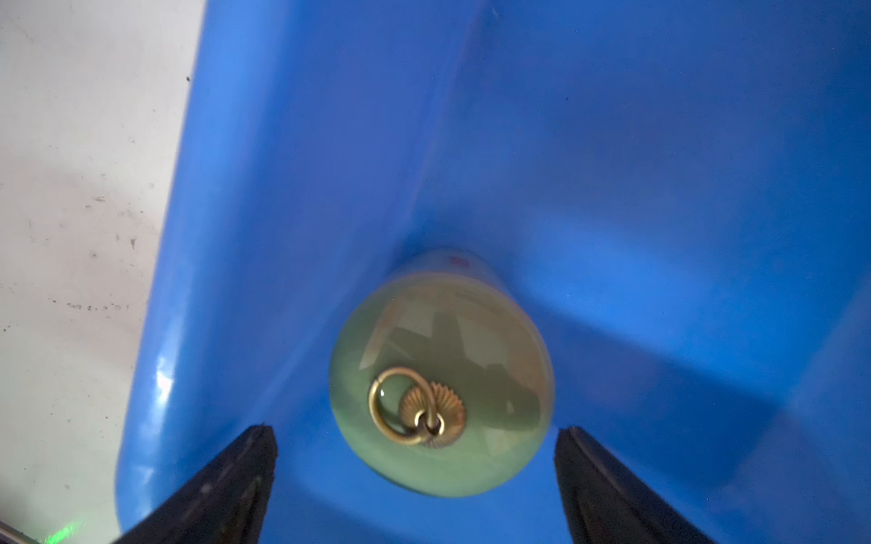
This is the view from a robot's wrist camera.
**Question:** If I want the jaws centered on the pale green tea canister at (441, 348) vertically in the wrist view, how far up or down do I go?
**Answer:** Up 25 millimetres

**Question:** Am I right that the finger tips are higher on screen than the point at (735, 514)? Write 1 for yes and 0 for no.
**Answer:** 1

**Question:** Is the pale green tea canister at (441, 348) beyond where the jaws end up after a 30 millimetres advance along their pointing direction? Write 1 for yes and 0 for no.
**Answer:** 0

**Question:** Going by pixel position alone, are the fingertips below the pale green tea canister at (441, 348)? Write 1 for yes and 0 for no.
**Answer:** 1

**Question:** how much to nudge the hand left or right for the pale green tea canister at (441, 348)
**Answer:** Right 6 millimetres

